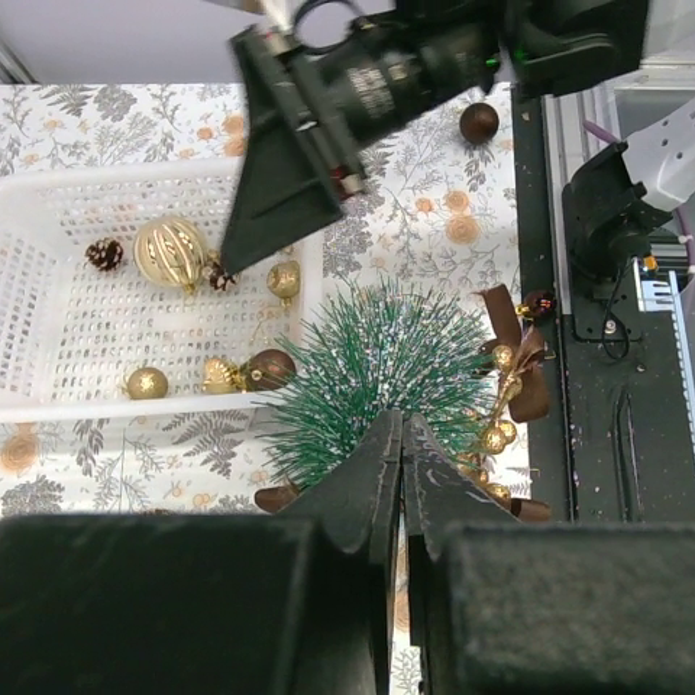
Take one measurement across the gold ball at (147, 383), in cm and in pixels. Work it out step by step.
Actual size ≈ 3.9 cm
Edges: (126, 383), (167, 383)
Apparent size = 167 − 126 = 41 px
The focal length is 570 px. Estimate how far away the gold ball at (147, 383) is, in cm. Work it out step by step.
Distance = focal length × actual size ÷ apparent size = 570 × 3.9 ÷ 41 = 54.2 cm
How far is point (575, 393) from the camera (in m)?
0.580
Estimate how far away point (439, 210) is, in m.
0.669
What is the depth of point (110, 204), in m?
0.601
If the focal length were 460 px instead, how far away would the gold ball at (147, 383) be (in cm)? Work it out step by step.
Distance = focal length × actual size ÷ apparent size = 460 × 3.9 ÷ 41 = 43.8 cm
